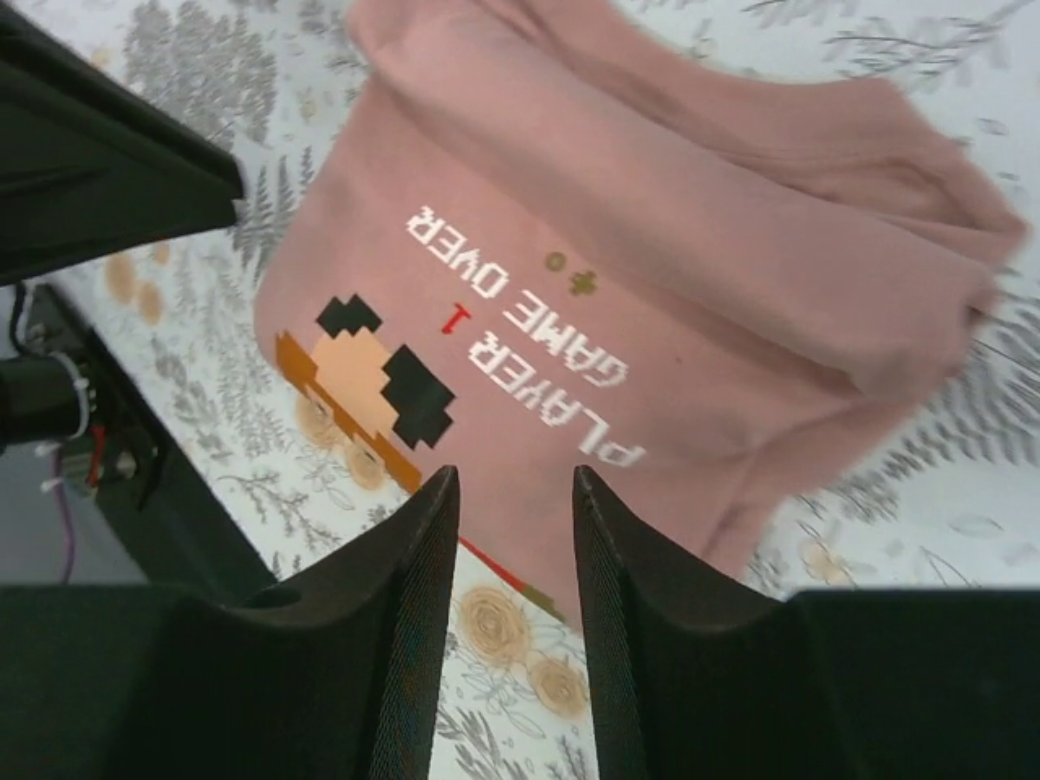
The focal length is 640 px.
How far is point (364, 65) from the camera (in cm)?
30.5
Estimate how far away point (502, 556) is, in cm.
24.7
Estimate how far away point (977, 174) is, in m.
0.187
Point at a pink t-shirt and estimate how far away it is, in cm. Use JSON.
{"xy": [572, 247], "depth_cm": 23.1}
